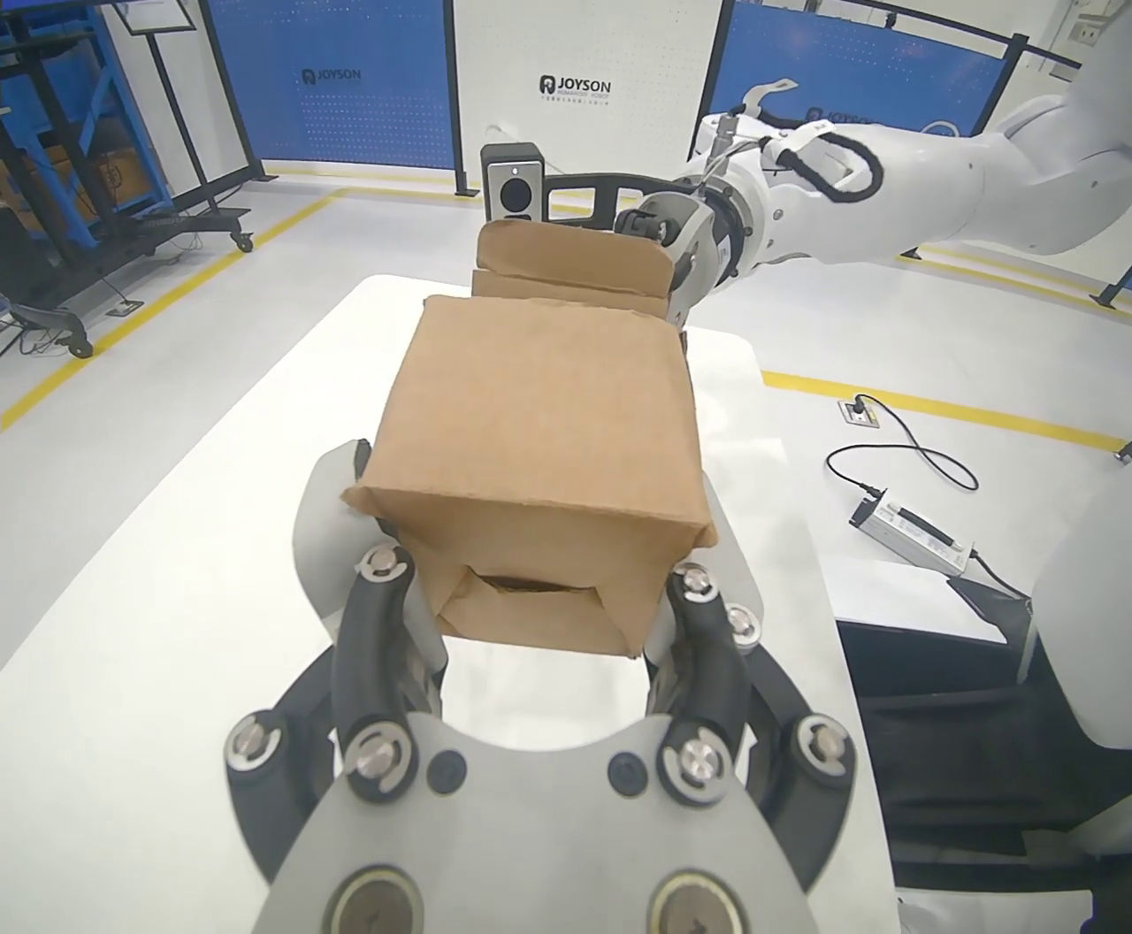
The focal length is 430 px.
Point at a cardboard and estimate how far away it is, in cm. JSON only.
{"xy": [536, 471], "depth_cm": 9.0}
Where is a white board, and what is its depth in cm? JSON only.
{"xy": [646, 53], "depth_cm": 210.0}
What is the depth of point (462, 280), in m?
1.976
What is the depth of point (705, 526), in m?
0.088
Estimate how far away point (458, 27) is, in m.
2.143
